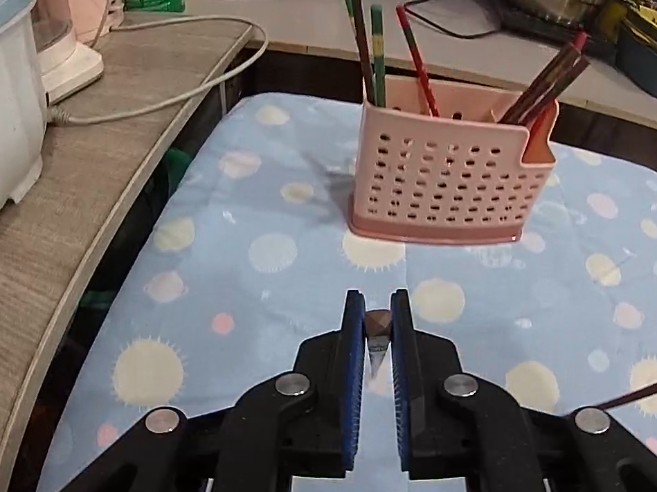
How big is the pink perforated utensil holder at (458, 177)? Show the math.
Real size ≈ 15.8 cm
Opposite edges: (445, 243), (465, 84)
Size in pixels = √((465 - 445)² + (243 - 84)²) = 160 px
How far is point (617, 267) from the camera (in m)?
0.428
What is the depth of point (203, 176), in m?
0.446
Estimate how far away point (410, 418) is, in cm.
7.0
